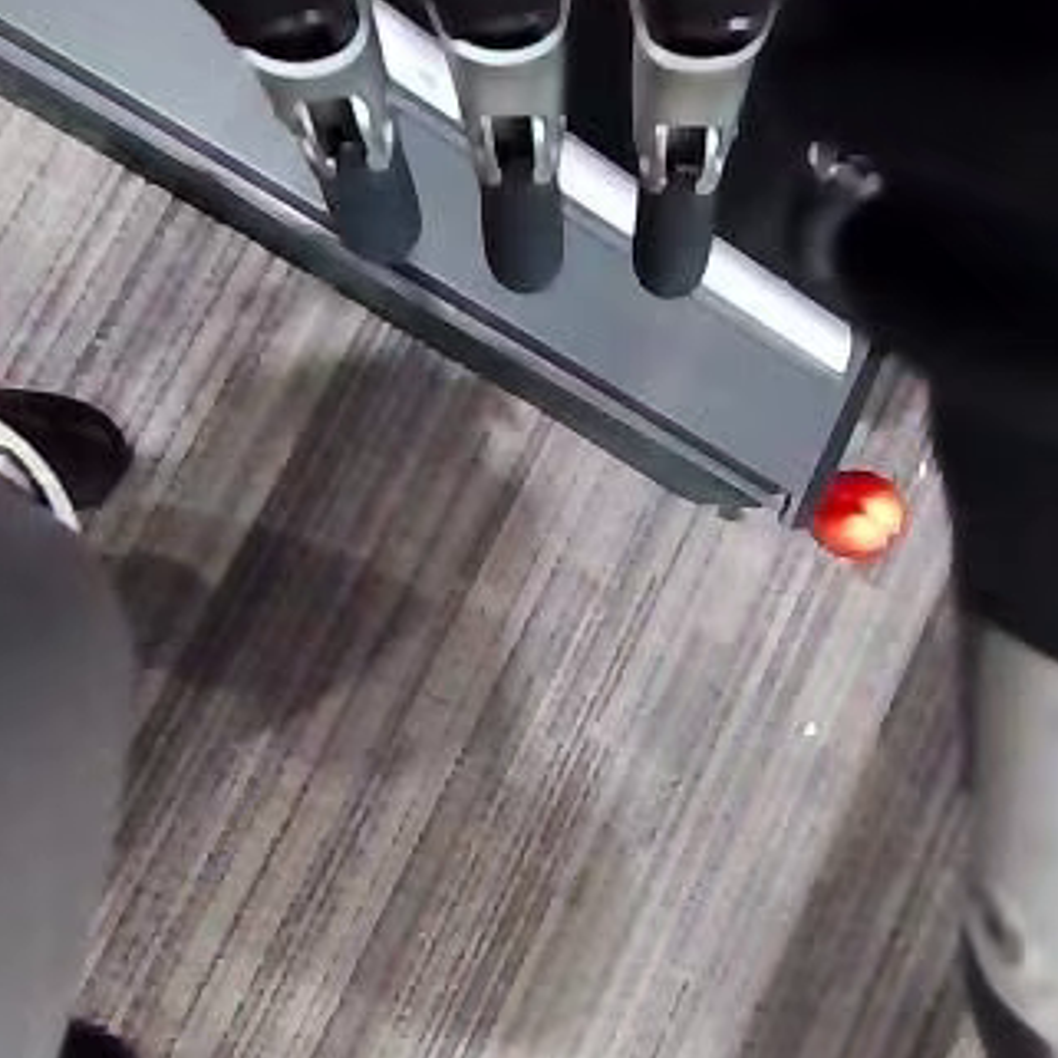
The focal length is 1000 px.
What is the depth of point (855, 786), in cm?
68.3
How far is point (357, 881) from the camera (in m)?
0.58
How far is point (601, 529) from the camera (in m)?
0.62
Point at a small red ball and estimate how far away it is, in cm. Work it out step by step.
Pixel: (858, 515)
Edges: (838, 559), (882, 471)
Span in pixels = √((882 − 838)² + (559 − 471)²) = 98 px
Real span ≈ 6.3 cm
Distance = focal length × real span / span in pixels = 1000 × 6.3 / 98 = 64.3 cm
